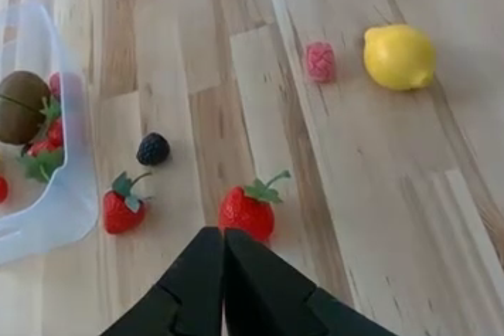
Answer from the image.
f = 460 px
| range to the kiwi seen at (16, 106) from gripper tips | 32.2 cm |
